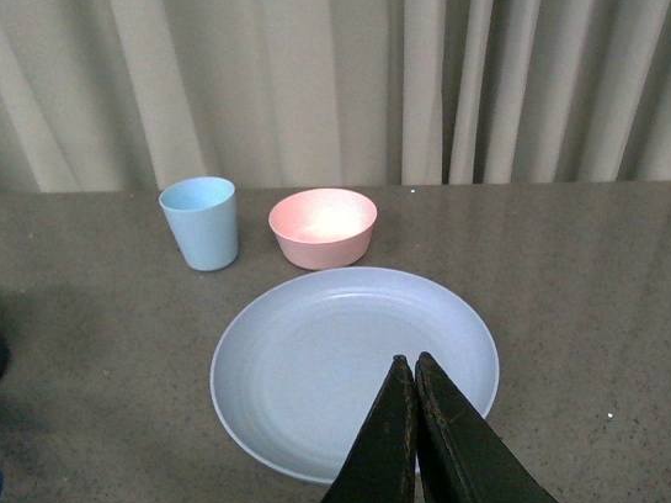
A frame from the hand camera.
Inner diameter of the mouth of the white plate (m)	0.205
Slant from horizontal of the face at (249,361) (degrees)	31
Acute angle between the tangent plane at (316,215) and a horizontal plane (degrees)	55
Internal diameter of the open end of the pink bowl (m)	0.112
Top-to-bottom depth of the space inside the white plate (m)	0.025
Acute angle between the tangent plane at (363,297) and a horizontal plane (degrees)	29
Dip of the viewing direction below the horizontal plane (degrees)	32
